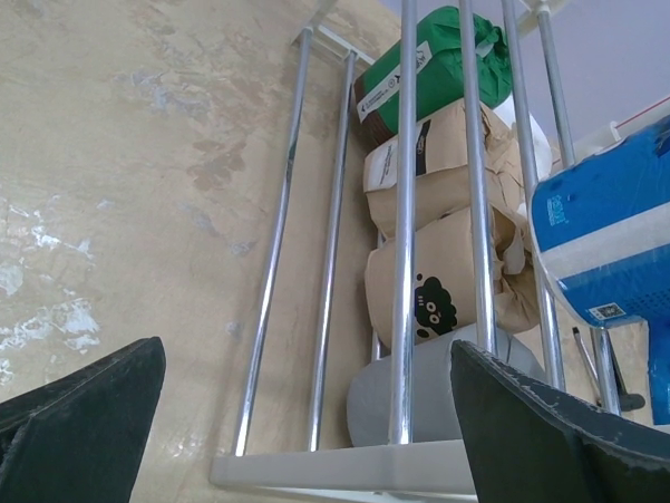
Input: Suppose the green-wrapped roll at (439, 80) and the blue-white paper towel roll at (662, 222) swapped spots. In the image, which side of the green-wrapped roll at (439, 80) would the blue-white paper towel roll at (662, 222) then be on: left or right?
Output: left
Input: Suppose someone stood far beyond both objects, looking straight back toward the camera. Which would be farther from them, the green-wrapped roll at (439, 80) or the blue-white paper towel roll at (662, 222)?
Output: the blue-white paper towel roll
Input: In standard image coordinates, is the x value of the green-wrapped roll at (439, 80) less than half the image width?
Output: no
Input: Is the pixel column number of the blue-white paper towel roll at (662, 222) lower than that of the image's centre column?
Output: no
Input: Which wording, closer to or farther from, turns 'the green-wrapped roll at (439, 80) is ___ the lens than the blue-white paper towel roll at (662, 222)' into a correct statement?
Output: farther from
